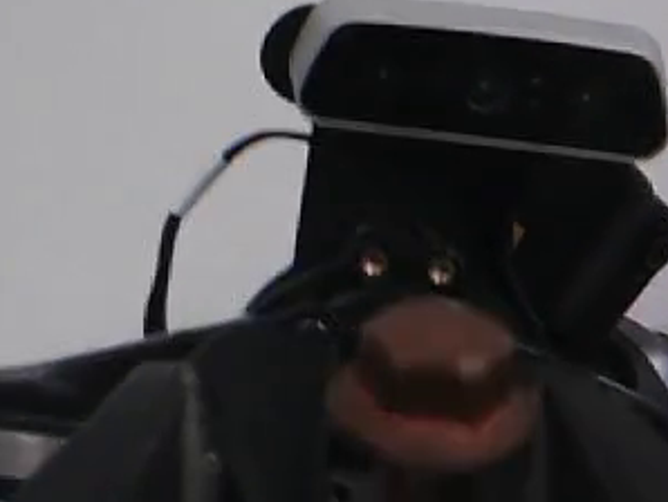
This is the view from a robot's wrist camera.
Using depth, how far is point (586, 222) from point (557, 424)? 5.1 inches.
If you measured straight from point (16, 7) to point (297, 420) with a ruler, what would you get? 21.2 inches.
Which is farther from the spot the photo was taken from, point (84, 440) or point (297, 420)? Point (297, 420).
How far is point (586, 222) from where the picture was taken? 9.1 inches.
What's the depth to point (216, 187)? 26.2 inches.
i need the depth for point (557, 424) 4.3 inches.
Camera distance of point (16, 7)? 24.8 inches.
